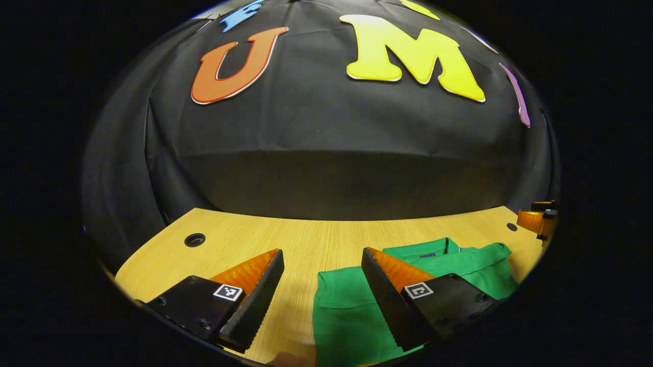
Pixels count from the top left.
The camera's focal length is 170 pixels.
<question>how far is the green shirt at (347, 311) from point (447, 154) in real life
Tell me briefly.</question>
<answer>Roughly 33.3 centimetres in a straight line.</answer>
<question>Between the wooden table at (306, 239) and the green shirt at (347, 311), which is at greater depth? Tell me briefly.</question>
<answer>I'd go with the wooden table.</answer>
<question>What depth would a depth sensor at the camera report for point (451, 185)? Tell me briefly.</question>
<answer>Approximately 27.4 centimetres.</answer>
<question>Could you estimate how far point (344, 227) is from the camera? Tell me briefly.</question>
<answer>31.7 centimetres from the camera.</answer>
